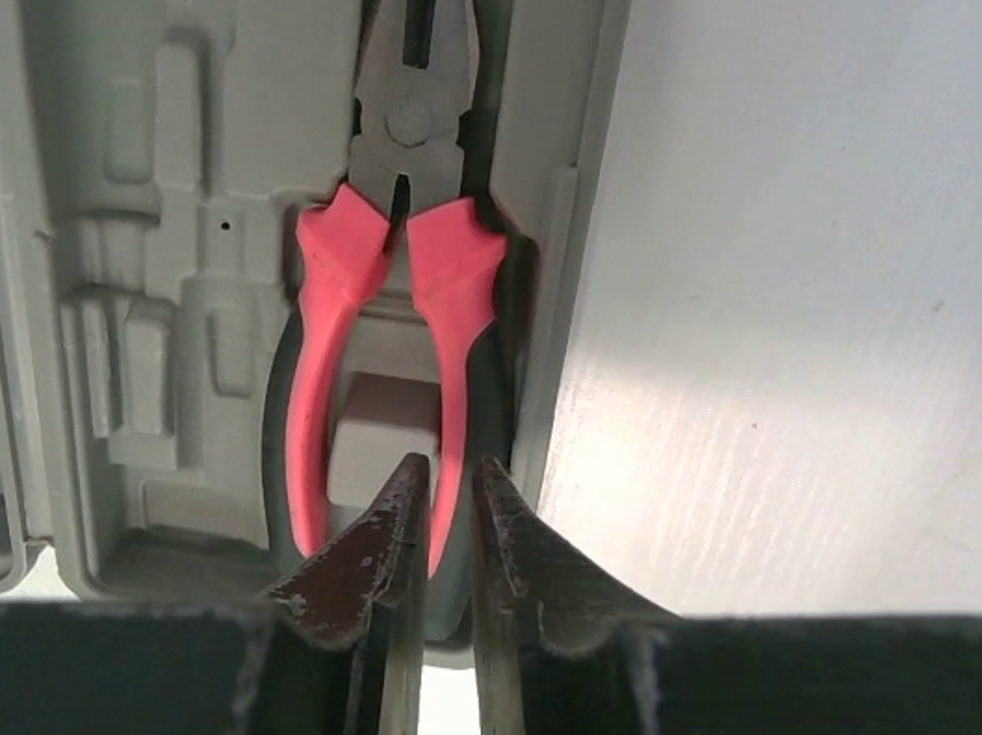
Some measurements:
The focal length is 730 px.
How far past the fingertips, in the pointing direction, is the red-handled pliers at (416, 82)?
Approx. 0.056 m.
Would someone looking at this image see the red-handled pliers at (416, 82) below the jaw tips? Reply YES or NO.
NO.
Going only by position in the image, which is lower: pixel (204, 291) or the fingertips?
The fingertips.
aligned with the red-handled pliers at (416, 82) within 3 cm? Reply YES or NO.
NO.
